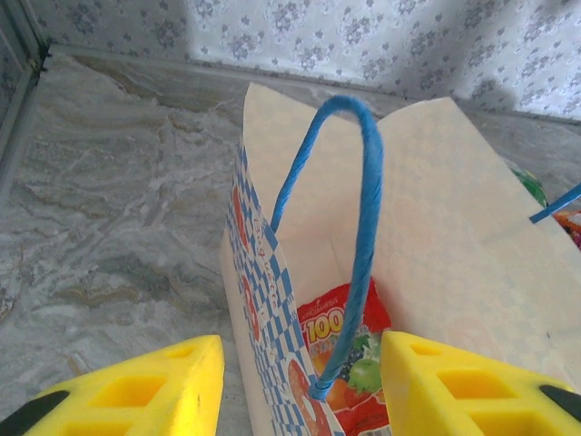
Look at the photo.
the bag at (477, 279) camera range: 290 mm
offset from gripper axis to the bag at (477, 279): right: 146 mm and down: 98 mm
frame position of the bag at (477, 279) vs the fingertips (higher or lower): higher
